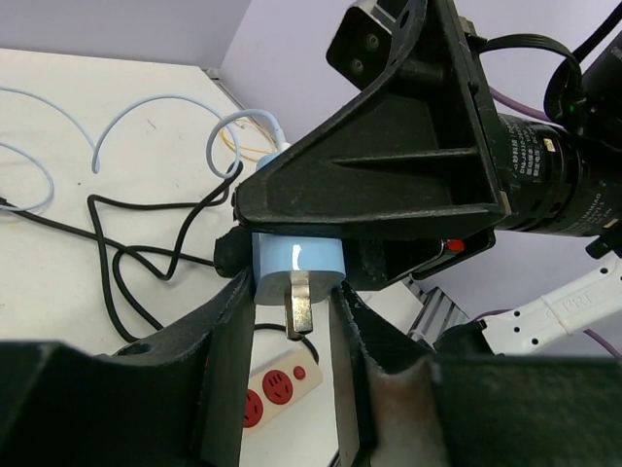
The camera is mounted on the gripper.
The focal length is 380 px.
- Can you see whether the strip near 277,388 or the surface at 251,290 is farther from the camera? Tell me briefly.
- It would be the surface at 251,290.
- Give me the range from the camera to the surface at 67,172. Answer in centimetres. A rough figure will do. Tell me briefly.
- I'd estimate 46 centimeters.
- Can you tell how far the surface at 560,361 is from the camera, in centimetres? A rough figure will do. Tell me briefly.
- Depth: 3 centimeters.
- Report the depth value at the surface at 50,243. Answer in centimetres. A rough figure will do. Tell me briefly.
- The depth is 39 centimeters.
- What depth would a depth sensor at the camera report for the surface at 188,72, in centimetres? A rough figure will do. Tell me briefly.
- Depth: 79 centimeters.
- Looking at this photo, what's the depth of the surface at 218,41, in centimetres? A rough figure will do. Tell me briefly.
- It's 83 centimeters away.
